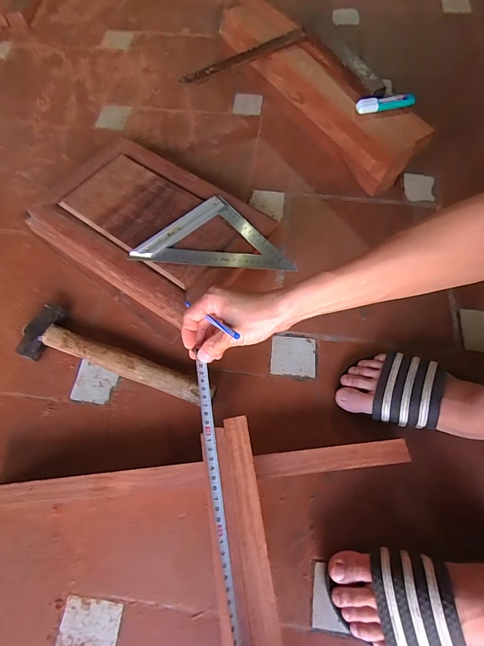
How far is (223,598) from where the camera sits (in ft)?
1.088

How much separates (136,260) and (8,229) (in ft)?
1.056

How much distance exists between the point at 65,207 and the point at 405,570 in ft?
2.360

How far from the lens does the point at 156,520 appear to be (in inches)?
17.69

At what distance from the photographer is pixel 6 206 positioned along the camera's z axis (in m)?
0.670

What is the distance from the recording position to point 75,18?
918 mm

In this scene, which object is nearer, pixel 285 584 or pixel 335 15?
pixel 285 584

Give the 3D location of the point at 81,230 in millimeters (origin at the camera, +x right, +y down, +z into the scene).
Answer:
(-267, -154, 559)

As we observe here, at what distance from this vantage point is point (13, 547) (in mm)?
439

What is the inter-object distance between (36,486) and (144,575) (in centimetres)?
17.7

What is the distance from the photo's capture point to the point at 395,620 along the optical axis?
36.1 centimetres

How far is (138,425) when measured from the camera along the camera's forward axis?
0.494m

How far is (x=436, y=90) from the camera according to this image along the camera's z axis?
82.6cm

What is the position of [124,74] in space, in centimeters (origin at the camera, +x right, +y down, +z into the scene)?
(-28.9, -61.2, 82.8)

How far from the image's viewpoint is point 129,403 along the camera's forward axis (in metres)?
0.511

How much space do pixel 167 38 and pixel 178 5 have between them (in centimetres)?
20.1

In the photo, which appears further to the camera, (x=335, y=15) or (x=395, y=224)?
(x=335, y=15)

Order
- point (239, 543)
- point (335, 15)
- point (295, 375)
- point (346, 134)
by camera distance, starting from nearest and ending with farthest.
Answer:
1. point (239, 543)
2. point (295, 375)
3. point (346, 134)
4. point (335, 15)

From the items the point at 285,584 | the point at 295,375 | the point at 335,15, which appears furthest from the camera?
the point at 335,15

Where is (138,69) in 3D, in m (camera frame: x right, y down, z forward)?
(-0.256, -0.629, 0.833)

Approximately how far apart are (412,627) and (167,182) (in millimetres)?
704

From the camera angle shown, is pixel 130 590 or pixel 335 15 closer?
pixel 130 590

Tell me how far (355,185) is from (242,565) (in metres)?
0.655
